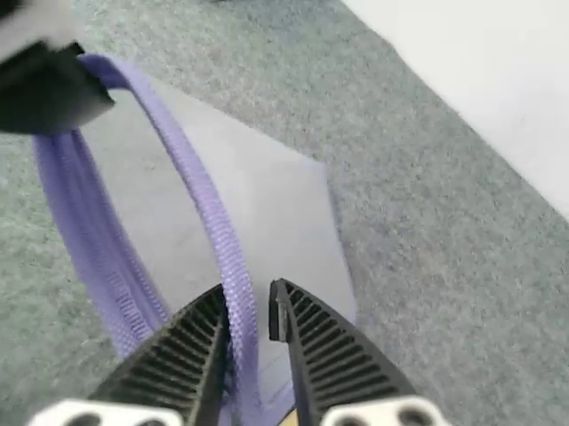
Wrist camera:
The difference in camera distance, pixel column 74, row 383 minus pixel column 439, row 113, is -0.194 m.
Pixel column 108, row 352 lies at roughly 0.245 m from the camera.
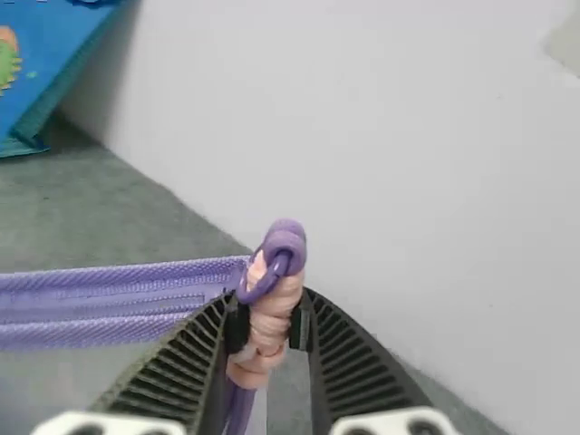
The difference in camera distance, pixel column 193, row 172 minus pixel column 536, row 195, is 0.149 m.
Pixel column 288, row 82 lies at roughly 0.429 m from the camera.
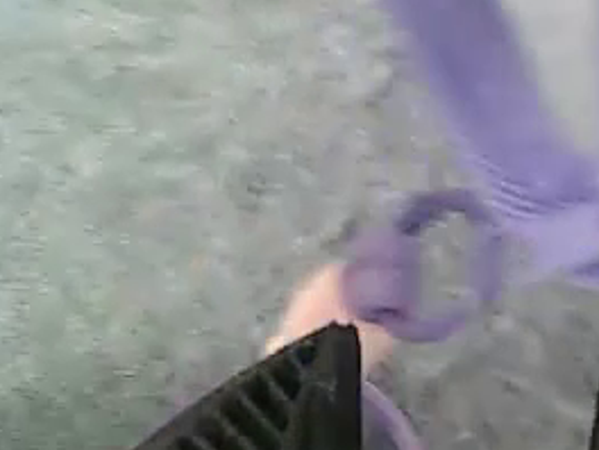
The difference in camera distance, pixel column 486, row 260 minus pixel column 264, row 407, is 0.143 m.
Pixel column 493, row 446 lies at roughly 0.249 m from the camera.
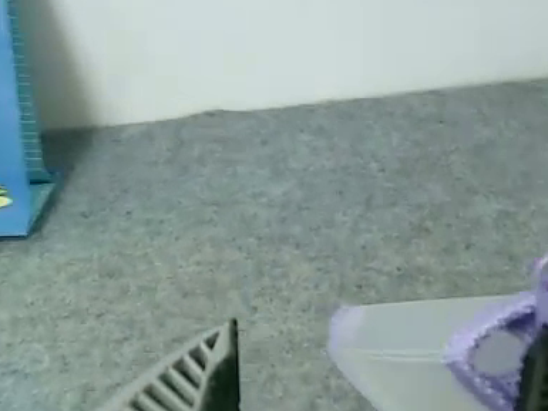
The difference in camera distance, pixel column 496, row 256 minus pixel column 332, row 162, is -0.098 m.
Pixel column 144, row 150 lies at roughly 0.573 m from the camera.
